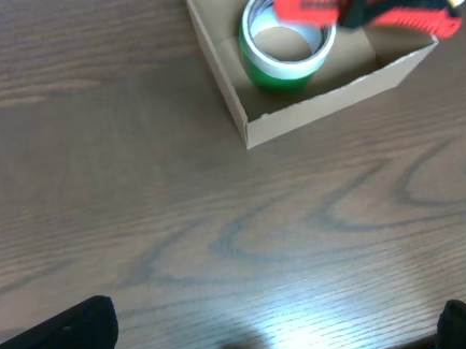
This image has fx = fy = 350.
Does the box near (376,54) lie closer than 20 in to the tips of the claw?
yes
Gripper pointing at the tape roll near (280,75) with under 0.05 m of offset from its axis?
yes
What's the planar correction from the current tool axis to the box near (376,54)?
right by 4.7 in, up by 1.6 in
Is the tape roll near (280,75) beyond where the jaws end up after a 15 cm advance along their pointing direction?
yes
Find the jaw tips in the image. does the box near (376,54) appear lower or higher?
higher
